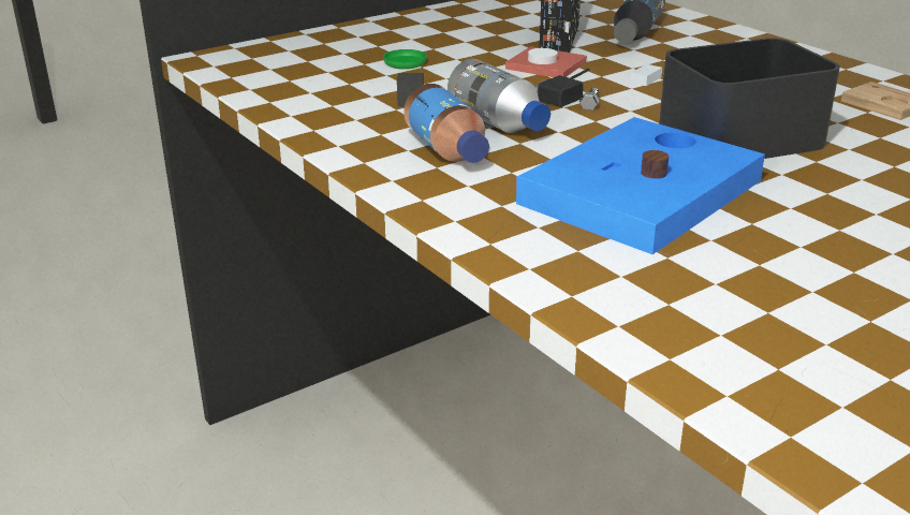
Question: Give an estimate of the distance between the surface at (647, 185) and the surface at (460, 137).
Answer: 19.5 centimetres

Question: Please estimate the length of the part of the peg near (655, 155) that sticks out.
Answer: 1.9 centimetres

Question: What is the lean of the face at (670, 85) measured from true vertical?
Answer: 0°

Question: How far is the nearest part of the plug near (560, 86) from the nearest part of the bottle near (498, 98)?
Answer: 5.1 centimetres

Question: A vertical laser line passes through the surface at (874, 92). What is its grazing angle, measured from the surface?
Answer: 89°

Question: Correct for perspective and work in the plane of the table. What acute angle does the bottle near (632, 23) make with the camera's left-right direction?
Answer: 70°

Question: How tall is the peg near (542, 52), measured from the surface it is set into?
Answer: 1.0 centimetres

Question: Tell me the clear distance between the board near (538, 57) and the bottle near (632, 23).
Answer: 6.8 centimetres

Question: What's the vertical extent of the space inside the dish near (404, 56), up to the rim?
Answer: 0.7 centimetres

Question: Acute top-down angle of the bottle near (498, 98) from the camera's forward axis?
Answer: 35°

